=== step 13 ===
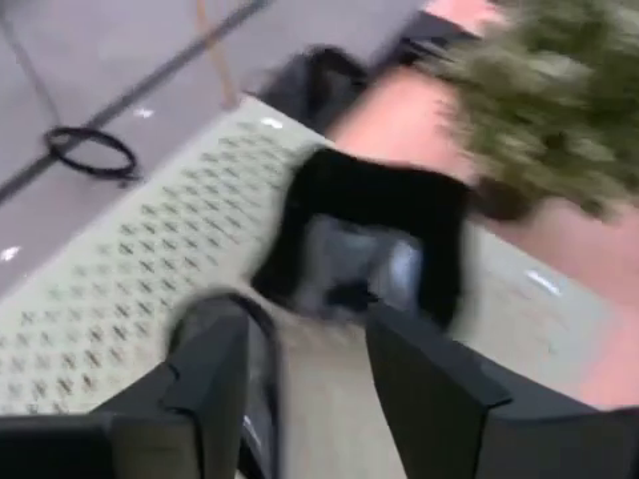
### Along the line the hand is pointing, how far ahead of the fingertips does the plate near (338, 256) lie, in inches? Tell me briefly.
3.9 inches.

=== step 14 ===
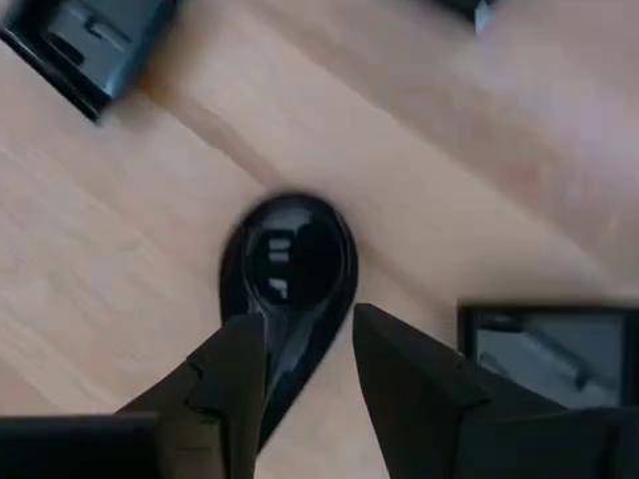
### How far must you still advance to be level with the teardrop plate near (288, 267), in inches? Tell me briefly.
2.0 inches forward.

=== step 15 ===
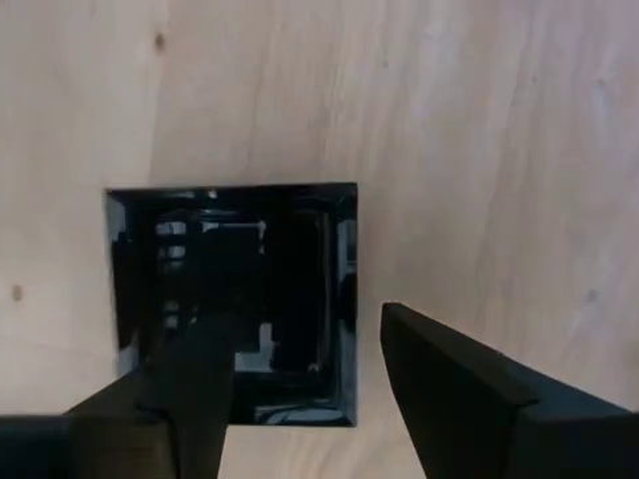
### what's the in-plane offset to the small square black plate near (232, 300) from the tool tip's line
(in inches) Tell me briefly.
About 0.7 inches left and 0.1 inches up.

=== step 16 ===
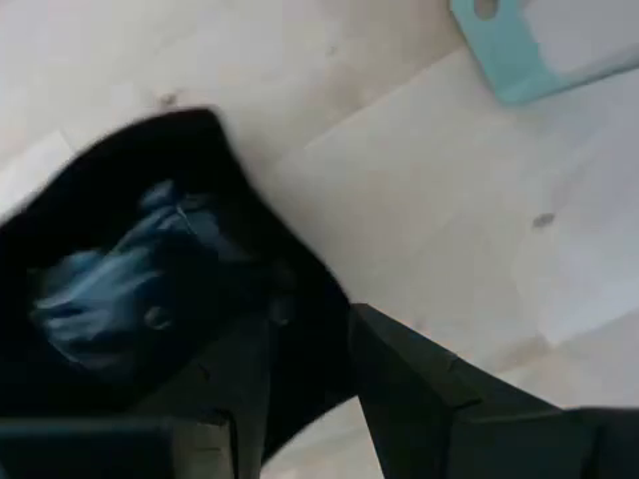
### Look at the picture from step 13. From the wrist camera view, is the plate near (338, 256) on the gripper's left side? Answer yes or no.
No.

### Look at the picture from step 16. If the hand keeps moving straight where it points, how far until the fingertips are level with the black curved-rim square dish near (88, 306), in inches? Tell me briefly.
Estimated 0.9 inches.

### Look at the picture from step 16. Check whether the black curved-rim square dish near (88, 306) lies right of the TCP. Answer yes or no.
No.

